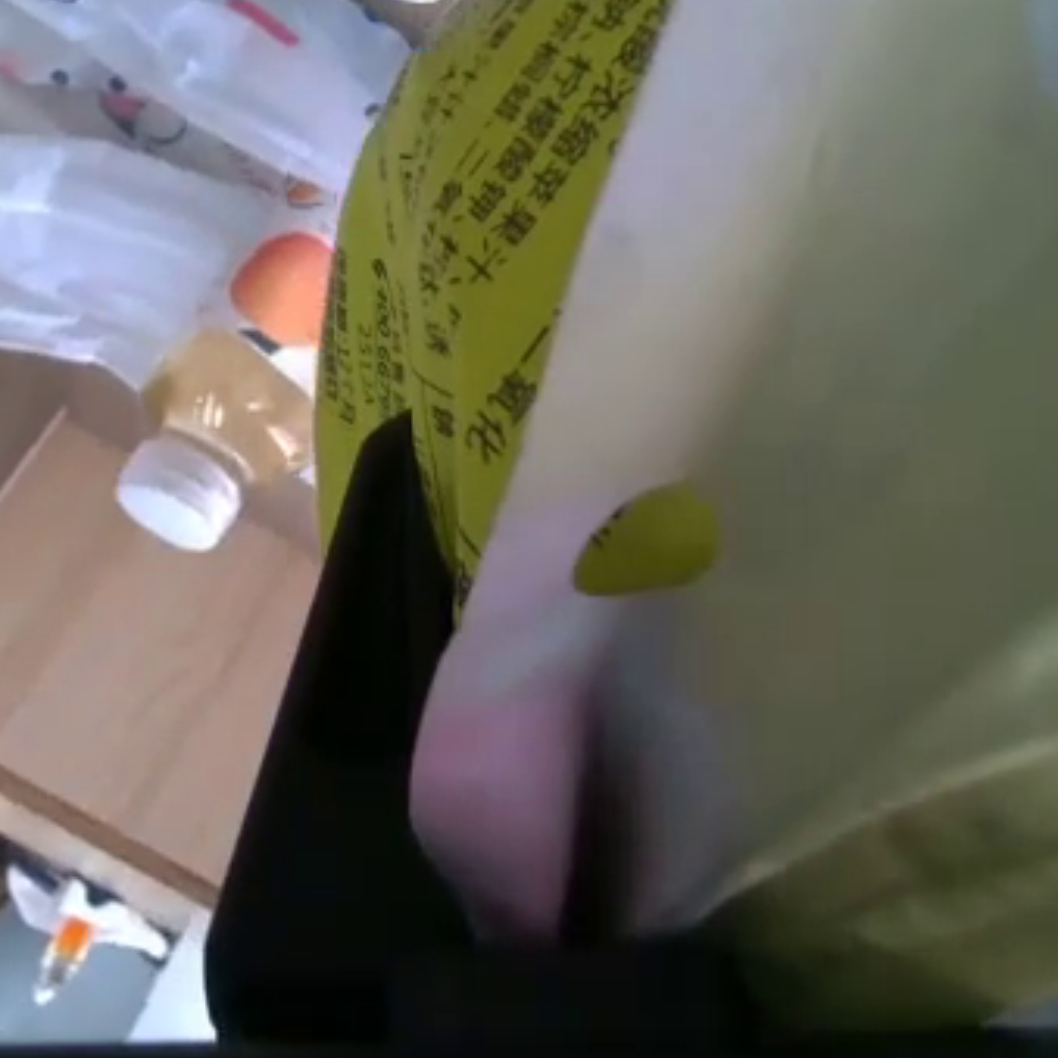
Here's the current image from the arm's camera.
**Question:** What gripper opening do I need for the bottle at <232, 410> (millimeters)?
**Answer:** about 69 mm

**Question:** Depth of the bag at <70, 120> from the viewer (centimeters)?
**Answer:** about 43.8 cm

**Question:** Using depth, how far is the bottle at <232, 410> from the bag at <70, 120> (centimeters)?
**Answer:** about 18.5 cm

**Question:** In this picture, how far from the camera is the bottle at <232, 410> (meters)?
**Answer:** about 0.342 m

